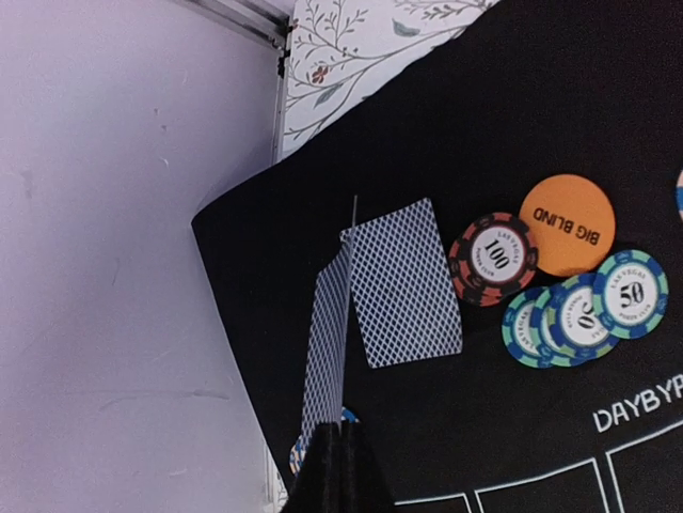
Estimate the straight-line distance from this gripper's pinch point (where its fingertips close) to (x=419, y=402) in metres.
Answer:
0.115

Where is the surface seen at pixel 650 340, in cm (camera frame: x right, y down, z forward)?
(14.4, 4.1, 12.2)

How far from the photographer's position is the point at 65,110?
0.191 meters

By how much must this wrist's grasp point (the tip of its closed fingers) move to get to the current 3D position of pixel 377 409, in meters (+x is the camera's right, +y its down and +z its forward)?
(0.023, 0.045, 0.115)

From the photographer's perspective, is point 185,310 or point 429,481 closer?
point 429,481

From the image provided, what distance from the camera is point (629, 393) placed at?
0.126m

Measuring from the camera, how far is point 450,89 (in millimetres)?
188

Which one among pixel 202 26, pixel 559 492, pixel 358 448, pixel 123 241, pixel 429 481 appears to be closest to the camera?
pixel 358 448

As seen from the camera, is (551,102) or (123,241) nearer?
(551,102)

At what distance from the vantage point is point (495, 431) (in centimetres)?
16.5

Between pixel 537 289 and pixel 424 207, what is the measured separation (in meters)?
0.074

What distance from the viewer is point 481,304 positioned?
17.4 cm

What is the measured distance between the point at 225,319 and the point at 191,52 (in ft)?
0.753

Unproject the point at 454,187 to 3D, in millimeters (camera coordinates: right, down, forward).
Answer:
(62, -34, 186)

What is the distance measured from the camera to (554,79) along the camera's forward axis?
15.2 centimetres

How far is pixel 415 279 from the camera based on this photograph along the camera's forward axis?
7.63 inches

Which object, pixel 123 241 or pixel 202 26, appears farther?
pixel 202 26

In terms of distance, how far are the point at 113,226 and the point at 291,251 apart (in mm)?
134

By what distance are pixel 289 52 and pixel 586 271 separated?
280mm

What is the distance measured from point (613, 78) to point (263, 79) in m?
0.305

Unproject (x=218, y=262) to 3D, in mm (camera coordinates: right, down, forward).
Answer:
(-91, 8, 265)

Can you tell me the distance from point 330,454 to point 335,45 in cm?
26.7

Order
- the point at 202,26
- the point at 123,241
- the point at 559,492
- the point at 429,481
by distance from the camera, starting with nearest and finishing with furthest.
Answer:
1. the point at 559,492
2. the point at 429,481
3. the point at 123,241
4. the point at 202,26

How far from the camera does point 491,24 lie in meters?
0.172

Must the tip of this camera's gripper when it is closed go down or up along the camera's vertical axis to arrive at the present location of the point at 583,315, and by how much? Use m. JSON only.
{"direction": "up", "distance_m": 0.023}

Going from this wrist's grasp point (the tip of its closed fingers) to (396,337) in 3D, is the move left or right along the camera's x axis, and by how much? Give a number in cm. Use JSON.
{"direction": "right", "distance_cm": 3.2}

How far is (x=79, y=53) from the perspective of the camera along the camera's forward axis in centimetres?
19.1
